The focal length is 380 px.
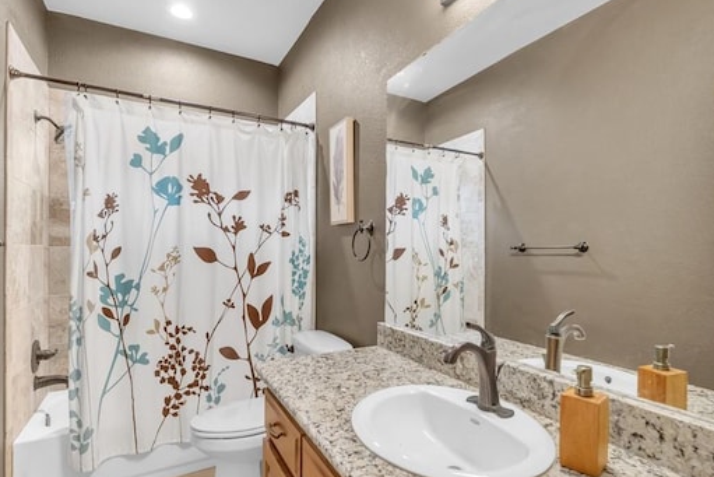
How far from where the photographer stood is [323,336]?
2.09m

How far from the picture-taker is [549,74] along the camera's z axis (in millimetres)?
956

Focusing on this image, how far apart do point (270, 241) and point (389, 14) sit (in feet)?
4.15

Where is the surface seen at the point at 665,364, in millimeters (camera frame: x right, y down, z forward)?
(589, 241, 699)

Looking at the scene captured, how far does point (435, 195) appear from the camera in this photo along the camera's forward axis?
1357mm

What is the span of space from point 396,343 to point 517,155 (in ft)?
2.73

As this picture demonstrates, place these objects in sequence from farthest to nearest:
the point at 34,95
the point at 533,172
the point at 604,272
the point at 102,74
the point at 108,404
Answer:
the point at 102,74 > the point at 34,95 > the point at 108,404 > the point at 533,172 > the point at 604,272

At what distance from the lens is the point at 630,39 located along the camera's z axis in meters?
0.78

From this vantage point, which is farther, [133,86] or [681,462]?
[133,86]

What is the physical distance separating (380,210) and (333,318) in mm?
759

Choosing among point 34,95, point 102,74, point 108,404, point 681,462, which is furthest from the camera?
point 102,74

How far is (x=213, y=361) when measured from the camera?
6.71 feet

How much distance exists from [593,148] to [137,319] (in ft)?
6.58

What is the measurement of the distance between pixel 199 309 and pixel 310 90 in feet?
4.93

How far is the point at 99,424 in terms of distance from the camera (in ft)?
5.92

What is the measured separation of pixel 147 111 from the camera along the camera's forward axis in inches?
76.8

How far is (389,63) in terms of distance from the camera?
167 centimetres

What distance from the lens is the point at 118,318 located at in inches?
72.7

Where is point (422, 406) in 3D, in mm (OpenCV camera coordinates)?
(180, 460, 1011)

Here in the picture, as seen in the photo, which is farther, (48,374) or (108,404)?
(48,374)

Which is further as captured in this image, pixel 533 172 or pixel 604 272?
pixel 533 172

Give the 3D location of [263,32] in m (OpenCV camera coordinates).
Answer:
(-0.62, -1.36, 2.64)

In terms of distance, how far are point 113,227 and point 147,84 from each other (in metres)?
1.32
